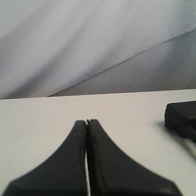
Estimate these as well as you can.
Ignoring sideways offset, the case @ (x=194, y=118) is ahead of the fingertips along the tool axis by 309 mm.
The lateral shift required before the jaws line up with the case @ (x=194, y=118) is 247 mm right.
